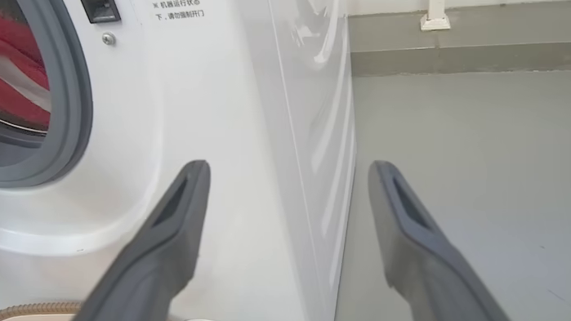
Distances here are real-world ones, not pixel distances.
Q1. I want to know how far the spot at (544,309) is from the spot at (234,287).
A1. About 38.1 centimeters apart.

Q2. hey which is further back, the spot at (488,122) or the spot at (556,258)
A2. The spot at (488,122) is farther.

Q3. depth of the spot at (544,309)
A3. The depth is 49.7 centimeters.

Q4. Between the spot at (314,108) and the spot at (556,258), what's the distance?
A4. approx 41.2 centimeters

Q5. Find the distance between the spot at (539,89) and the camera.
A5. It's 80.7 centimeters away.

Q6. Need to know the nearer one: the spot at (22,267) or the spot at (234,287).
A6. Pretty sure it's the spot at (234,287).

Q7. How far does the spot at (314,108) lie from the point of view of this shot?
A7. Depth: 36.5 centimeters.

